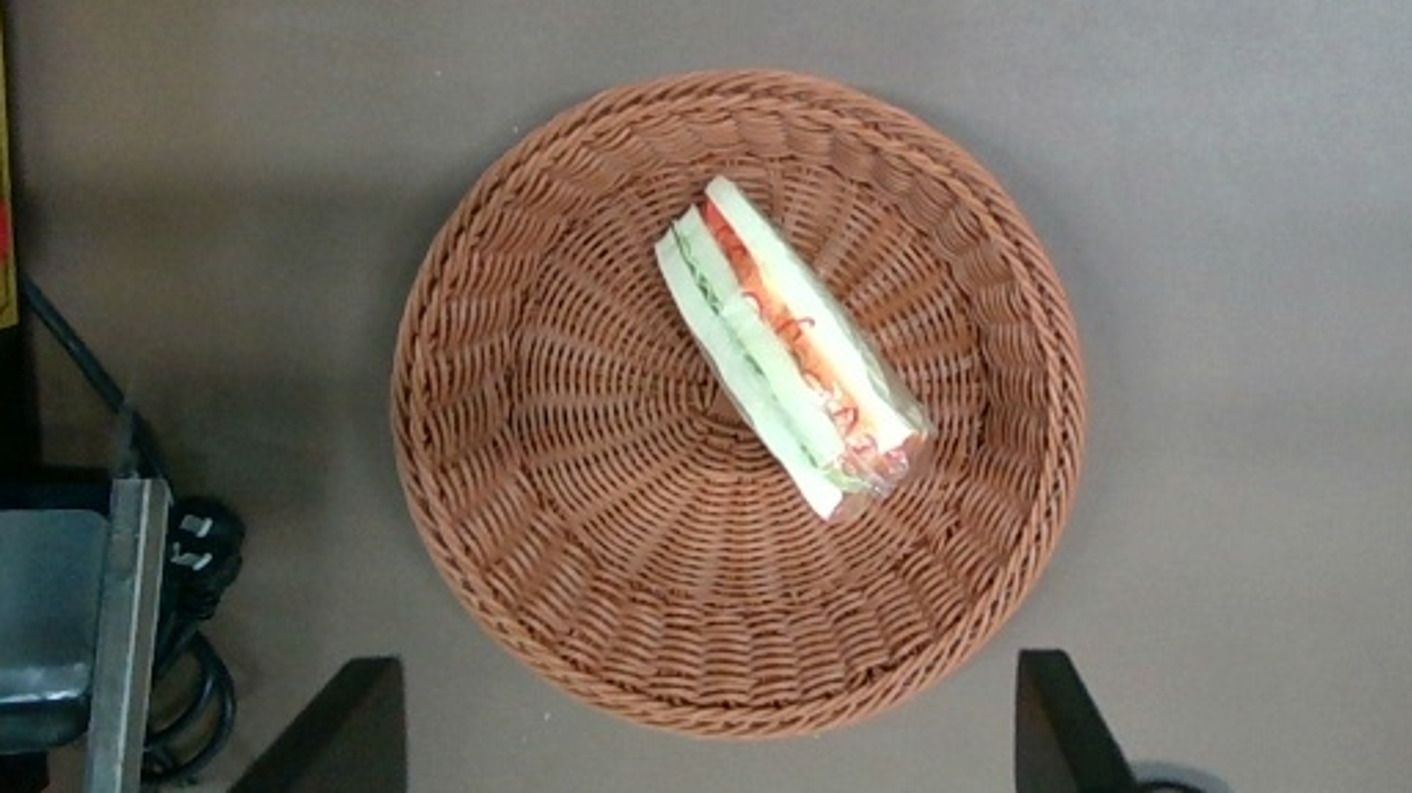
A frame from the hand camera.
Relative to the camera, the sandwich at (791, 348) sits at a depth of 39.8 cm.
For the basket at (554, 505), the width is 29.0 cm.
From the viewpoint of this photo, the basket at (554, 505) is 50.1 cm away.
